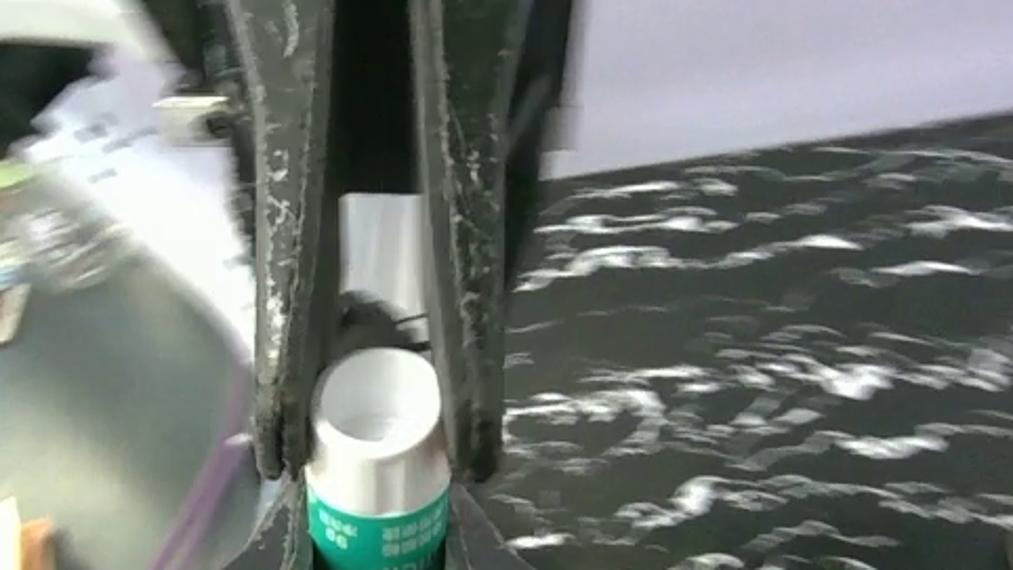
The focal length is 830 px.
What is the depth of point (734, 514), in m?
0.53
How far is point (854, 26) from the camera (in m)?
0.64
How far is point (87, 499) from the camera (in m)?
0.68
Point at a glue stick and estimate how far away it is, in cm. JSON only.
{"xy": [379, 478], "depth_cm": 9.6}
